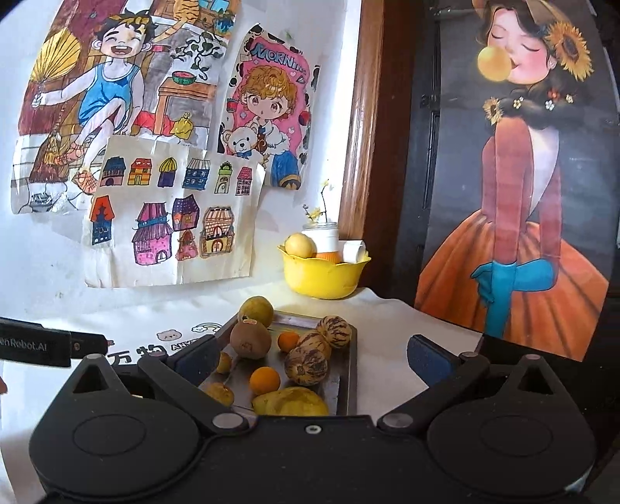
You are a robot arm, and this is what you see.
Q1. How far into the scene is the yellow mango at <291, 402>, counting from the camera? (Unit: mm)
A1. Somewhere near 226 mm.

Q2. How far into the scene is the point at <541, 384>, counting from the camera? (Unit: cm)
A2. The depth is 6.0 cm.

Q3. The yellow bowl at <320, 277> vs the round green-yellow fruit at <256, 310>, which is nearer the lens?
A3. The round green-yellow fruit is nearer.

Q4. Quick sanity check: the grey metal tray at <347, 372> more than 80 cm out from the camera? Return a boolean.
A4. false

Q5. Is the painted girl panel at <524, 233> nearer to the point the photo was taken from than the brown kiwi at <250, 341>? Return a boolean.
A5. false

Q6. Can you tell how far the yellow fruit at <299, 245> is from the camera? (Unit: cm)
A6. I'd say 58.4 cm.

